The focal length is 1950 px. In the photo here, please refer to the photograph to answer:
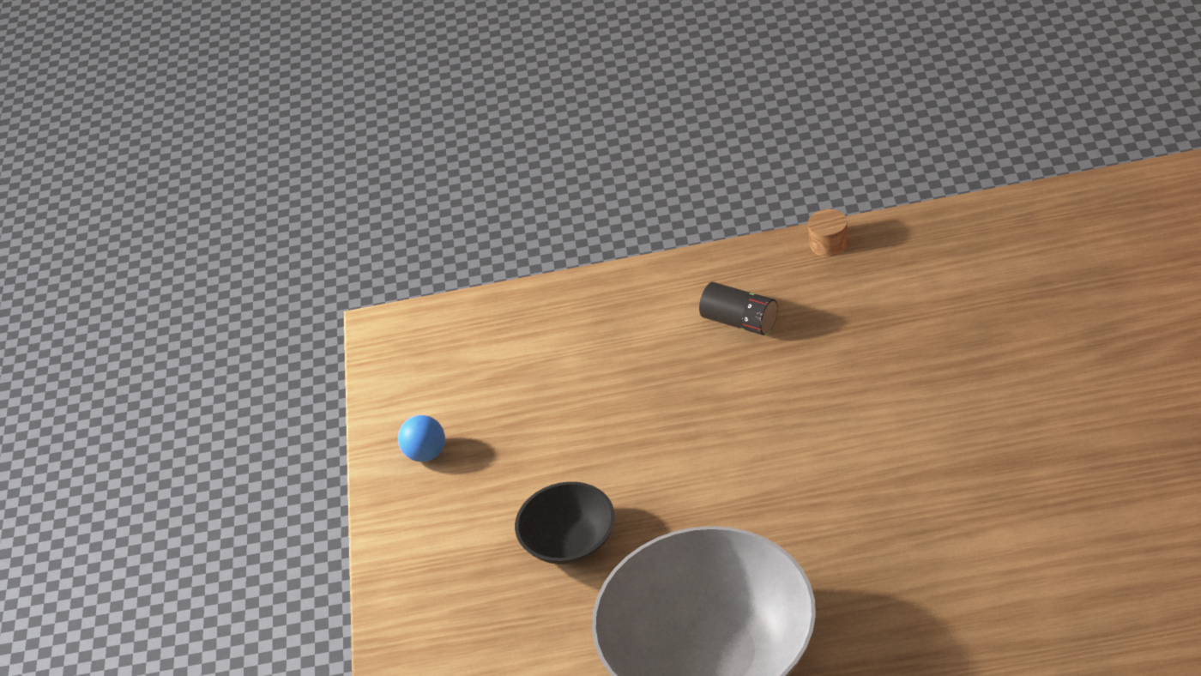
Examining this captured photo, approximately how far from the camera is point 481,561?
1583mm

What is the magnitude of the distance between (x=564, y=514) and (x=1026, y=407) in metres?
0.391

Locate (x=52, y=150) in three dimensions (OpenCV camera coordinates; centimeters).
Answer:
(-97.5, -33.4, 347.7)

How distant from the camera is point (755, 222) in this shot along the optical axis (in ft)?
10.039

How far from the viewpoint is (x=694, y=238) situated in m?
3.055

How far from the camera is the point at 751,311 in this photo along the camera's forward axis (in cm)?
169.4

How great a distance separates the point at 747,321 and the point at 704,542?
25.9 centimetres

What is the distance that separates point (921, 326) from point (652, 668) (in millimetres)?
413

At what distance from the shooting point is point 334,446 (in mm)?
2861

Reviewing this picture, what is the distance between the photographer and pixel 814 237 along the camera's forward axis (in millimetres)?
1760

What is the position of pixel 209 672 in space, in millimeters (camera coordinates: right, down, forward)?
(-521, 446, 2606)

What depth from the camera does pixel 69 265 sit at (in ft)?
10.647

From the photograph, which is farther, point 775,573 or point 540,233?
point 540,233

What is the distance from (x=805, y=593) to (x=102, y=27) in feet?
8.678

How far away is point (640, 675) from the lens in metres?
1.464

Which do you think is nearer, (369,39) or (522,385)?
(522,385)

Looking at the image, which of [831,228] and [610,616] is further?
[831,228]
